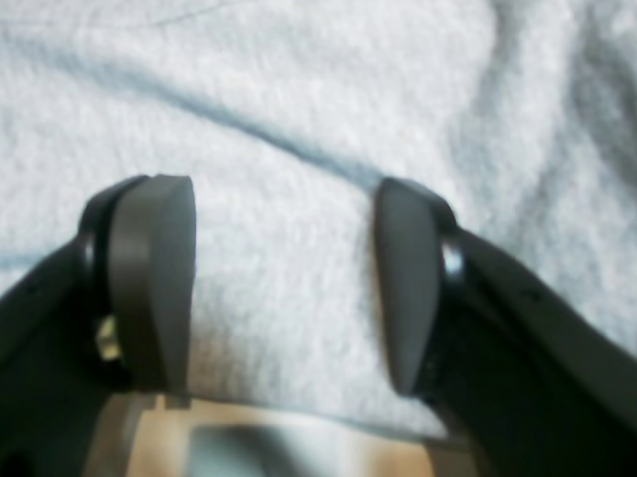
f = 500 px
[request] camera to the spot at pixel 395,63 distance pls
Measure in cm. Tell me briefly.
[reply] Approximately 13.5 cm.
[request] What depth would a depth sensor at the camera report for the spot at pixel 598,207 (cm)? Tell me briefly.
[reply] The depth is 11.9 cm.
[request] How far does the camera sit from the spot at pixel 257,58 (cm)? Tell me briefly.
[reply] Roughly 13.6 cm from the viewpoint.
[request] Estimate the camera's range to the spot at pixel 302,170. Measure in cm. Tell me briefly.
[reply] Approximately 12.0 cm.
[request] Next: the spot at pixel 533,100 or the spot at pixel 510,285, which is closer to the camera? Tell me briefly.
[reply] The nearer one is the spot at pixel 510,285.
[request] What's the length of the vector from the spot at pixel 257,58 to the spot at pixel 302,170 (cm)? Tell me briefly.
[reply] It comes to 3.9 cm.
